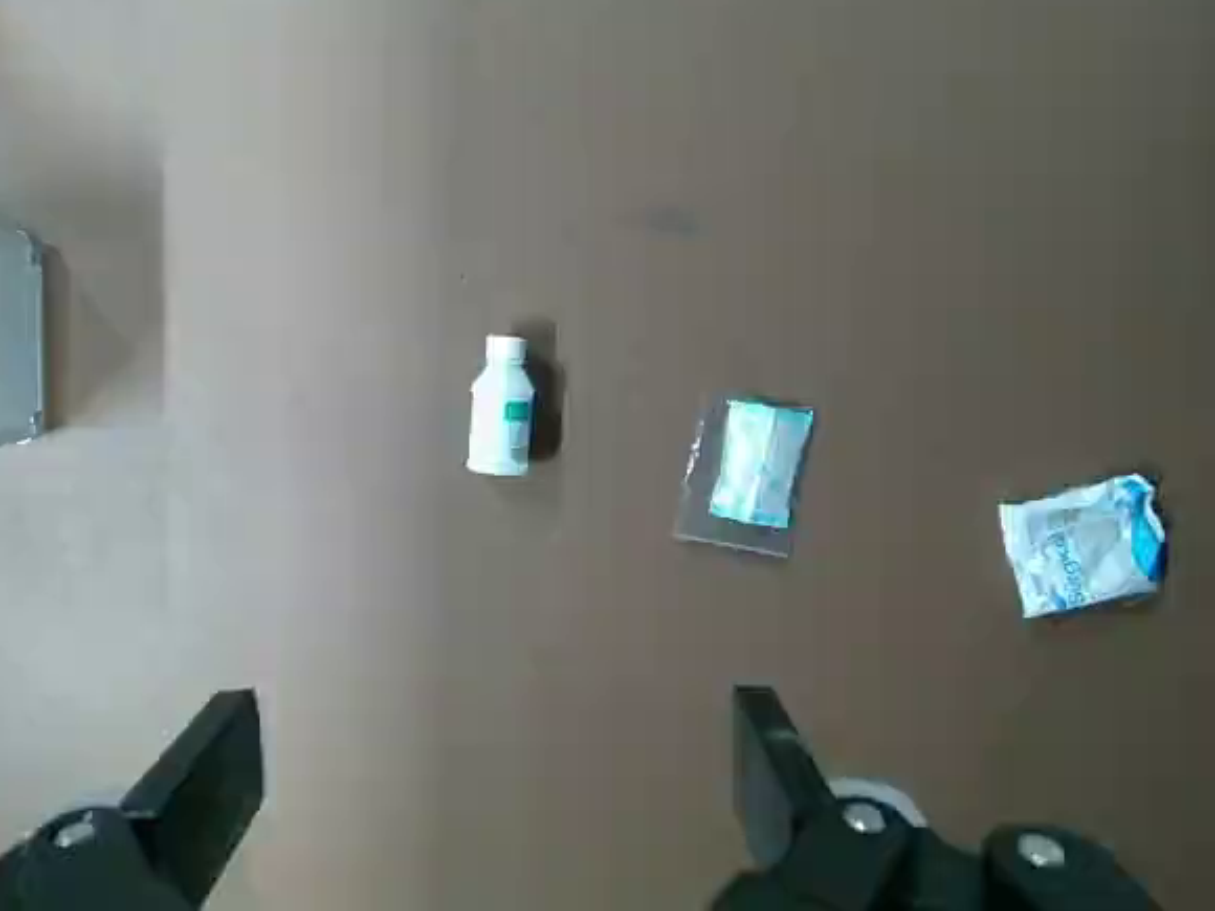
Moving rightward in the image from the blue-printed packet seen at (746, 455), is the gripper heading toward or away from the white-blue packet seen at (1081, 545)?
Toward.
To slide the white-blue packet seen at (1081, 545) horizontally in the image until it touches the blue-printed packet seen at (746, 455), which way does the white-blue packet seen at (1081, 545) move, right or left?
Left.
